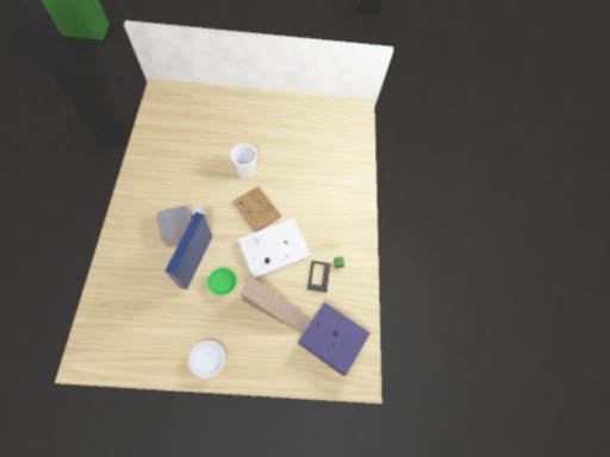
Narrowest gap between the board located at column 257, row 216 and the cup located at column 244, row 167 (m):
0.047
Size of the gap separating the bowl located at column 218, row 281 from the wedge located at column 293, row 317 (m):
0.036
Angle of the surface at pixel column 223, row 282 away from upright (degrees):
89
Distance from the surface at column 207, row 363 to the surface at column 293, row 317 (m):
0.261
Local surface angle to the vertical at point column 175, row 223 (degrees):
90
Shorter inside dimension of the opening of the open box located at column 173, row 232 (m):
0.085
